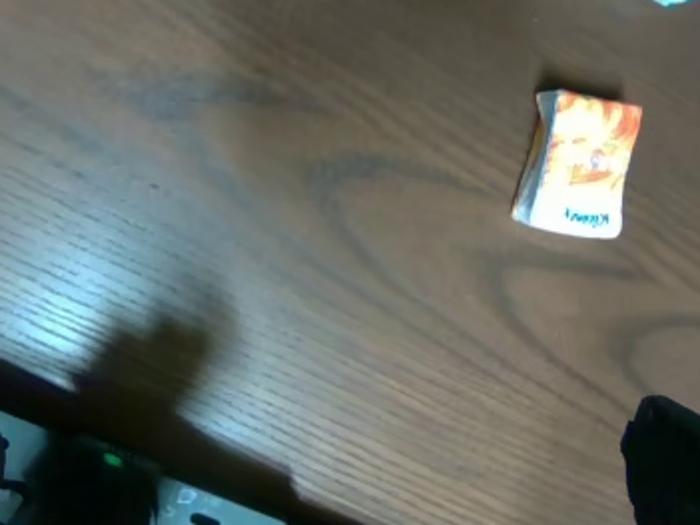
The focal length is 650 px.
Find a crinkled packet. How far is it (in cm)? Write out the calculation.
Location: (589, 128)
Endpoints: (564, 232), (591, 99)
Span in pixels = √((591 − 564)² + (232 − 99)²) = 136 px
Actual span ≈ 7.1 cm
Distance from the camera = focal length × actual span / span in pixels = 650 × 7.1 / 136 = 33.9 cm
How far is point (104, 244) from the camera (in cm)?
33.1
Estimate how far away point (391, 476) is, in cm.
36.7
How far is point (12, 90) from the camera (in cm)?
31.9
